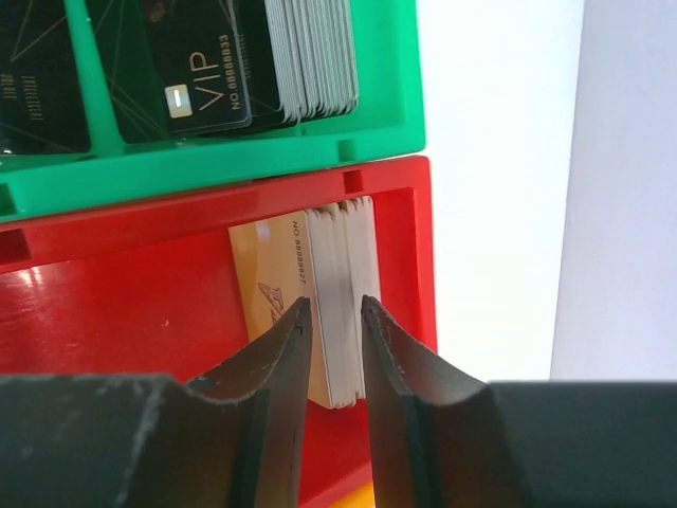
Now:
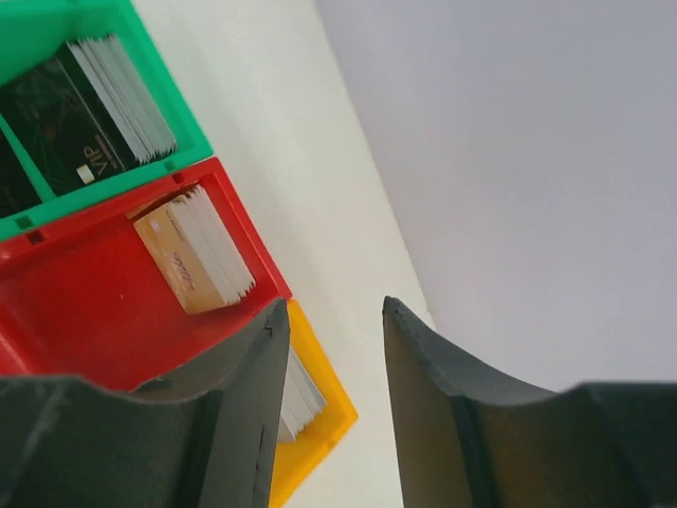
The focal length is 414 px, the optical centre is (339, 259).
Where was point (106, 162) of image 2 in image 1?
[222, 92]
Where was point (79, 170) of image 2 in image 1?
[170, 92]
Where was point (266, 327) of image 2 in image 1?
on the gripper
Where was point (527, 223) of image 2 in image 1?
out of view
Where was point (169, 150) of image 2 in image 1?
[342, 109]
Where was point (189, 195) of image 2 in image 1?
[346, 206]
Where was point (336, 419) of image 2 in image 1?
out of view
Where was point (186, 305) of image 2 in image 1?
hidden
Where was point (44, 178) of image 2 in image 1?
[107, 83]
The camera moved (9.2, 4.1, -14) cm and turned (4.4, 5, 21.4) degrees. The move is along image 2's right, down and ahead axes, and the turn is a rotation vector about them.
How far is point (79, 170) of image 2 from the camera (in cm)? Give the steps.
Same point in image 1: (170, 92)
Lens distortion: small
Without the rotation = (170, 92) rotated by (-4.4, -5, -21.4) degrees = (86, 201)
Shift in y = 201 - 170 = 31 px
Pixels from centre = 201 - 259 = -58 px
Depth = (focal length × move down - pixels from centre × move ahead) / shift = (414 × 4.1 - (-58) × (-14)) / 31 = (1697.4 - 812) / 31 = 885.4 / 31 = 28.6 cm
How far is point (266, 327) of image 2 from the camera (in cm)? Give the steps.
Same point in image 1: it moves with the camera, so can't triangulate
Depth by eye ≈ 11.1 cm
